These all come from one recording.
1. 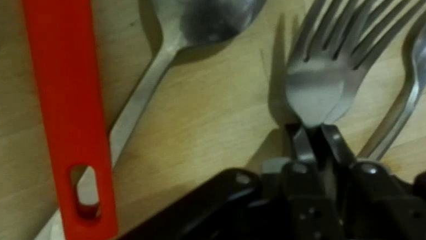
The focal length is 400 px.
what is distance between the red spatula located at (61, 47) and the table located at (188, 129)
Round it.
~6 centimeters.

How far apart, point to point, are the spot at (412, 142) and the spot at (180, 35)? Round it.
~13 centimeters.

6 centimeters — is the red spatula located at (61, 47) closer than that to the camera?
No.

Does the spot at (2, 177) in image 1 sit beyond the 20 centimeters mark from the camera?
No.

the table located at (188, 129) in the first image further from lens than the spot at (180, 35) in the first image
Yes.

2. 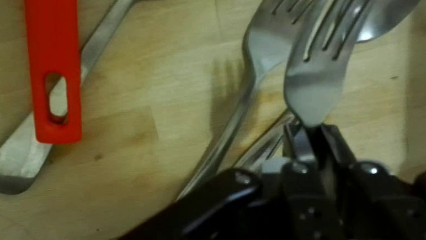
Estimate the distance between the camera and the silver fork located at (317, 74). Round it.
~16 centimeters.

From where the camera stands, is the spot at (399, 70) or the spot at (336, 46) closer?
The spot at (336, 46).

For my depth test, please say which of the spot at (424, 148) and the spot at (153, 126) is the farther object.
The spot at (424, 148).

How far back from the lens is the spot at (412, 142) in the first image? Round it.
~19 centimeters.

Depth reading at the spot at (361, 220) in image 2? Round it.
~12 centimeters.

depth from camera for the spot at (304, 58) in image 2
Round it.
~16 centimeters.

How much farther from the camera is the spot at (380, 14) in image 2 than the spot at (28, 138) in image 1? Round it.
5 centimeters.

